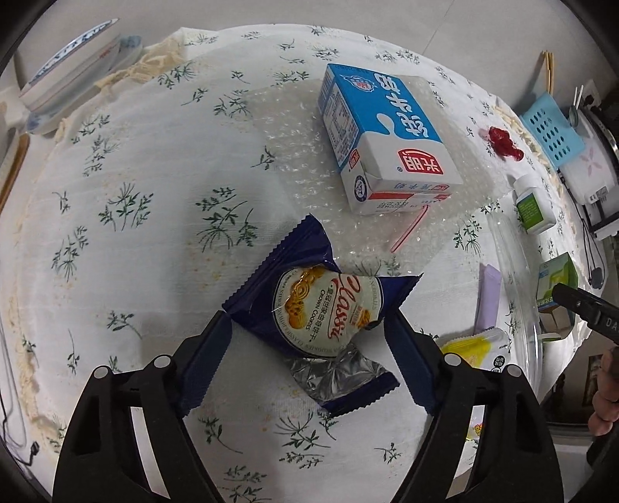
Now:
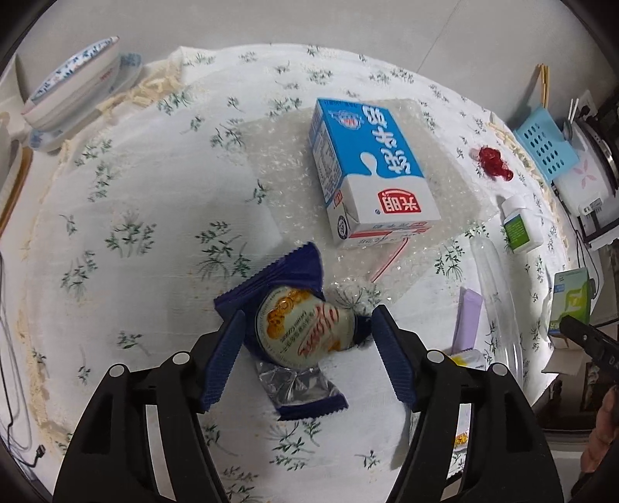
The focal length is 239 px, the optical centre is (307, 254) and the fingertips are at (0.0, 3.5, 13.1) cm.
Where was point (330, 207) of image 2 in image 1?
[345, 170]
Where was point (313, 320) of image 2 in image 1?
[334, 295]
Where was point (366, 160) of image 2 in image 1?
[383, 120]
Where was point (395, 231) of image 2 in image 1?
[417, 194]
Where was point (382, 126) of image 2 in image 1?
[396, 92]
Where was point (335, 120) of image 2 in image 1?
[347, 82]
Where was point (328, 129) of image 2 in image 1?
[341, 90]
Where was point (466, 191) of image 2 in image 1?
[479, 168]
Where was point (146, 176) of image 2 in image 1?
[145, 147]
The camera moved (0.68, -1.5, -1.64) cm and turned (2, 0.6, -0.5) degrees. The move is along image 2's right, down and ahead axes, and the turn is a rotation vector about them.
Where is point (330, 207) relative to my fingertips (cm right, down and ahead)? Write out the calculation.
Same point in image 1: (345, 170)
Lens distortion: too large to triangulate
Depth by eye ≈ 16.0 cm
Right of the camera = (x - centre x) · depth / focal length = (330 - 307) · 16.0 / 239 = 1.5 cm
Down from the camera = (y - centre y) · depth / focal length = (207 - 254) · 16.0 / 239 = -3.1 cm
From the fingertips = (right, down, depth) - fingertips = (1.5, -3.1, 16.0) - (0.0, 3.5, 13.1) = (1.5, -6.6, 2.9) cm
Would closing now pinch that exact spot? no
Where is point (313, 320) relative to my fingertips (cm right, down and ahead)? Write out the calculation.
Same point in image 1: (334, 295)
Lens distortion: small
Corrected for the turn = (334, 295) rotated by (-2, -0.6, 0.5) degrees = (331, 304)
Parallax in x = 331 - 313 = 18 px
Pixels from centre = 331 - 307 = 24 px
Depth = (focal length · move right - pixels from centre · move ahead) / parallax = (239 · 0.68 - 24 · (-1.64)) / 18 = (162.52 - (-39.36)) / 18 = 201.88 / 18 = 11.2 cm
Right of the camera = (x - centre x) · depth / focal length = (313 - 307) · 11.2 / 239 = 0.3 cm
Down from the camera = (y - centre y) · depth / focal length = (320 - 254) · 11.2 / 239 = 3.1 cm
From the fingertips = (right, down, depth) - fingertips = (0.3, 3.1, 11.2) - (0.0, 3.5, 13.1) = (0.3, -0.4, -1.9) cm
Would closing now pinch that exact spot? yes
